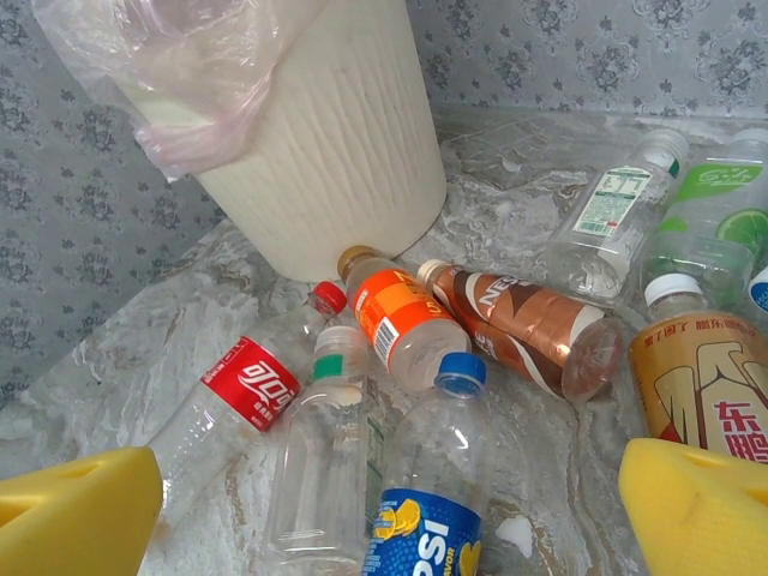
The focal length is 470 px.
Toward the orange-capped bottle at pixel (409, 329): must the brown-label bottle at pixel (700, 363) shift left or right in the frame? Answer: Left.
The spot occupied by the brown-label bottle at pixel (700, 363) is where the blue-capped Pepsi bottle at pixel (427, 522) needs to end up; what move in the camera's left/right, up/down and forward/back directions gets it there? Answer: Right by 5.2 in; up by 3.0 in; back by 0.0 in.
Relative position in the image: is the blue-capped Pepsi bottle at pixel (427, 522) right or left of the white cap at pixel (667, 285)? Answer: Left.
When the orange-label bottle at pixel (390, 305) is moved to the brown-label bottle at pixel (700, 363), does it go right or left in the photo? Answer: Right.
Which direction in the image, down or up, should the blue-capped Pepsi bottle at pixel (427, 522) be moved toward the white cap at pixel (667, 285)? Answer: Up.
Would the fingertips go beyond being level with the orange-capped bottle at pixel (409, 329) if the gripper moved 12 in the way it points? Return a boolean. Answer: True
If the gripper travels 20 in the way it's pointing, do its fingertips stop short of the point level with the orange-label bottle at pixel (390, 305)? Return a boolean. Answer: False
